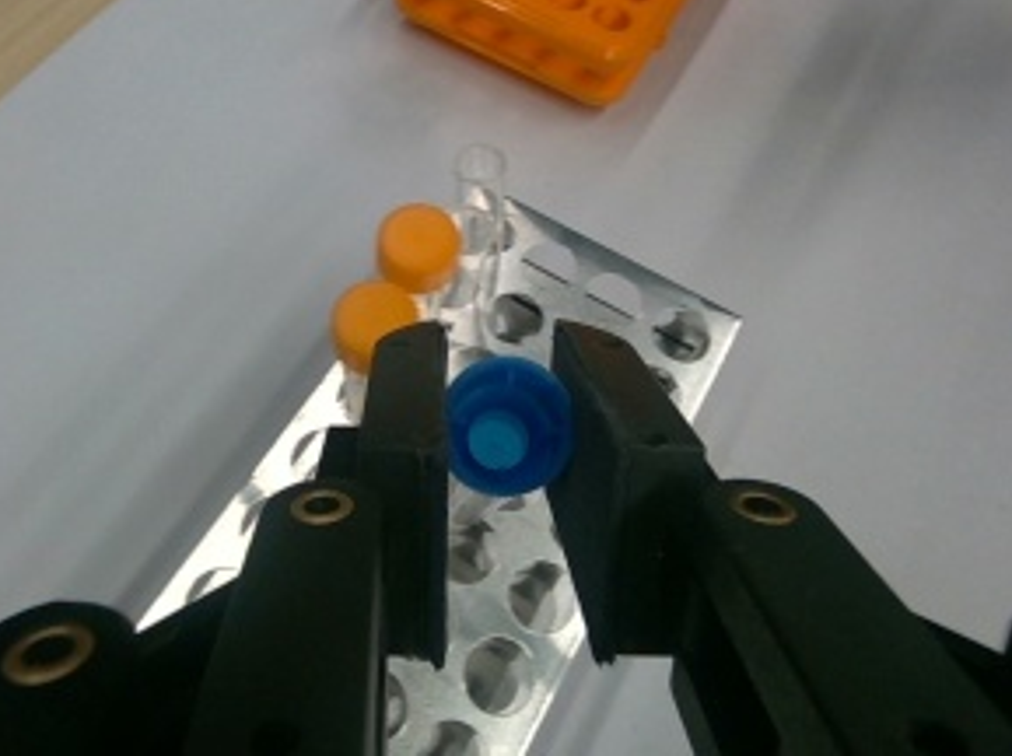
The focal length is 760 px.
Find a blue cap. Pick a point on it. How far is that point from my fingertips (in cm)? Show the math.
Where the fingertips would meet: pixel (492, 386), depth ≈ 11.4 cm
Blue cap: pixel (506, 397), depth ≈ 9.0 cm
Ahead = object depth − fingertip depth = 9.0 − 11.4 = -2.4 cm
Right of the fingertips ≈ 0.0 cm
Down from the fingertips ≈ 0.0 cm
Distance = √(ahead² + right² + down²) = √((-2.4)² + 0.0² + 0.0²) = 2.4 cm
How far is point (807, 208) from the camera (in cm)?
35.4
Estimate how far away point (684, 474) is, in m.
0.076
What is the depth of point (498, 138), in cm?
36.4
